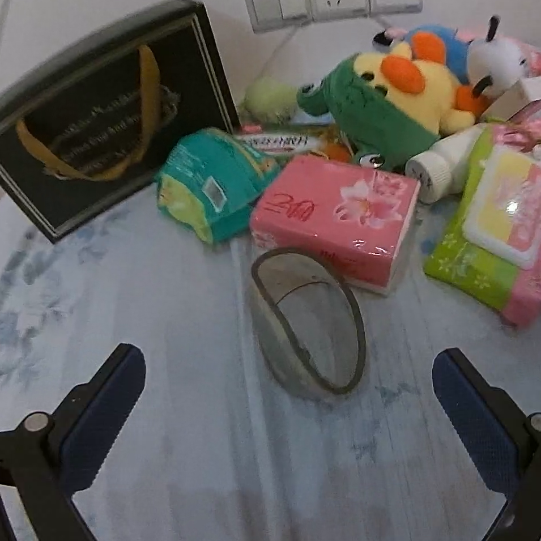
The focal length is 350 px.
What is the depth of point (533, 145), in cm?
23.2
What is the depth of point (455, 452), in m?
0.181
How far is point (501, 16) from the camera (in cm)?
39.5
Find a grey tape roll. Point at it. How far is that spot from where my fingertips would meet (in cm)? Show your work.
Where the fingertips would meet: at (285, 339), depth ≈ 13.1 cm
Grey tape roll: at (307, 322), depth ≈ 25.8 cm
Forward = object depth − fingertip depth = 25.8 − 13.1 = 12.7 cm
Right of the fingertips ≈ 1.6 cm
Down from the fingertips ≈ 2.0 cm
Total distance = √(forward² + right² + down²) = √(12.7² + 1.6² + 2.0²) = 13.0 cm
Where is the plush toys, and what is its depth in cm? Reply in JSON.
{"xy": [406, 92], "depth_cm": 27.7}
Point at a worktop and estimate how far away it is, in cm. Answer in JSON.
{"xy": [174, 460], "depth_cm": 20.7}
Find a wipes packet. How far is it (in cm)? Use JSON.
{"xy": [508, 217], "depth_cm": 21.7}
